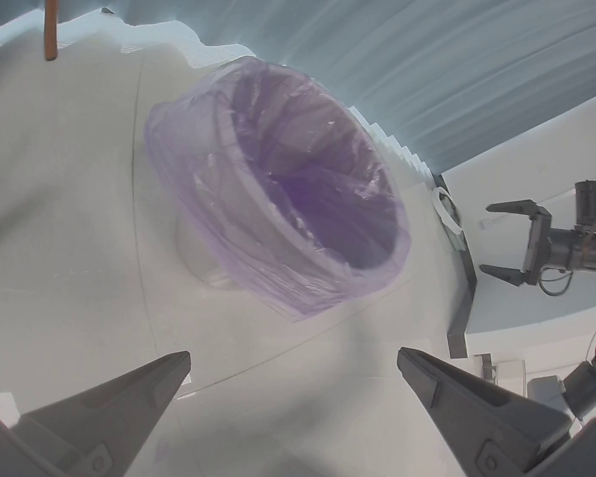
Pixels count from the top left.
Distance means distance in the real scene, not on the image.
Can you measure point (307, 112) to point (252, 173)?
Answer: ~19.0 centimeters
Please tell me the depth of point (252, 173) as seen from the camera.
Answer: ~12.4 centimeters
what is distance of point (307, 112) to the camera
Answer: ~26.3 centimeters
What's the distance to point (406, 57) from the camera position?
Answer: ~63.7 centimeters
What's the range from the camera to point (440, 318)?
Answer: ~94.2 centimeters
point (197, 93) vs point (107, 154), which is further away
Answer: point (107, 154)
